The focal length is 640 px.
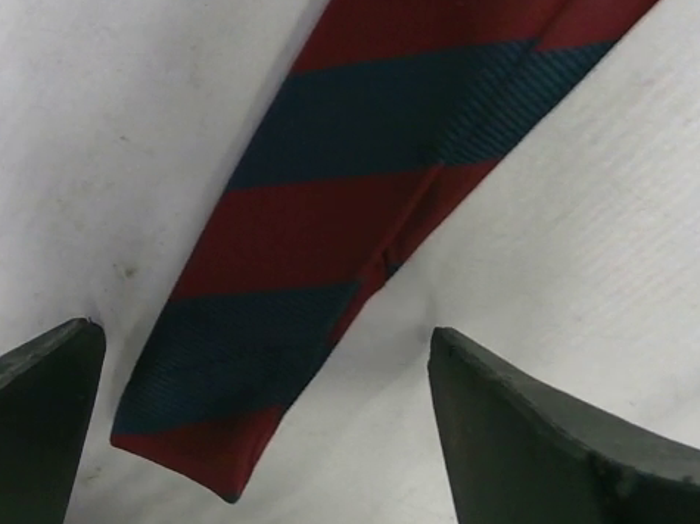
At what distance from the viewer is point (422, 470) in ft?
0.611

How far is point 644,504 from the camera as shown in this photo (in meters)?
0.063

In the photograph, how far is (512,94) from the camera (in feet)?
0.408

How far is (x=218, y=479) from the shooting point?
164 millimetres

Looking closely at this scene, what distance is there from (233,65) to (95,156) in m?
0.034

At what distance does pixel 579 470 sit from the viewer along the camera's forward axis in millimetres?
76

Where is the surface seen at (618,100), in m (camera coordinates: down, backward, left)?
(-0.032, -0.131, -0.052)

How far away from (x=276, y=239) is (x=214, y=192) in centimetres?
1.6

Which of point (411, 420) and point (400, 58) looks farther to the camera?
point (411, 420)

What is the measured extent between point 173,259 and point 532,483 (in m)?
0.087

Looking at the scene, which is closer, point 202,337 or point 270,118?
point 270,118

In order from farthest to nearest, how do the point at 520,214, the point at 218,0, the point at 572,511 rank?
1. the point at 520,214
2. the point at 218,0
3. the point at 572,511

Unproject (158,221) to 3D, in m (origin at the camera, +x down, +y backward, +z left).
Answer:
(-0.009, -0.134, 0.041)

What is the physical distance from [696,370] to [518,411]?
10.2 centimetres

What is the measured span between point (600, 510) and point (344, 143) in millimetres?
79

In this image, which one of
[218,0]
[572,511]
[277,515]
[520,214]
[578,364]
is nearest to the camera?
[572,511]

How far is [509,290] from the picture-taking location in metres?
0.154

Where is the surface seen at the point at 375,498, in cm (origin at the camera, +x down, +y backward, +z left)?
(7.0, -19.1, -0.7)

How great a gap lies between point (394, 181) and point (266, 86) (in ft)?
0.103

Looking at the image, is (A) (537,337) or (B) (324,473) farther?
(B) (324,473)

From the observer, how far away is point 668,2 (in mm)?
122

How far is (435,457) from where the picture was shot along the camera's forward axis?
18.3 centimetres

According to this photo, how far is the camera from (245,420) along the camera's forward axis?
15.7cm
